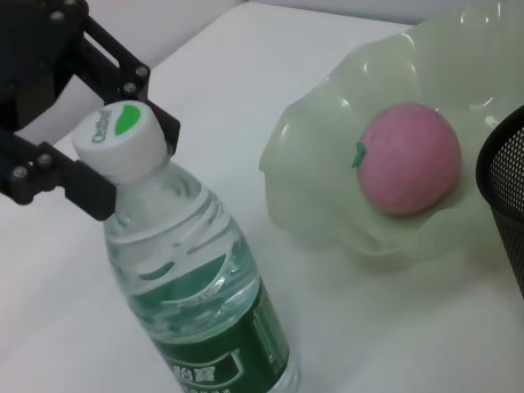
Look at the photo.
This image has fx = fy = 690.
How far does the peach at (409, 159) sit from the fruit plate at (510, 58)?
Options: 0.11 meters | 0.07 meters
0.11 meters
Give me the width of the peach, please.
Options: 0.12 meters | 0.06 meters
0.06 meters
Guess how far the peach is from the lens.
Options: 2.20 meters | 1.23 meters | 0.39 meters | 0.69 meters
0.39 meters
Checking: how far is the fruit plate from my camera right now?
Options: 0.96 meters | 0.44 meters
0.44 meters
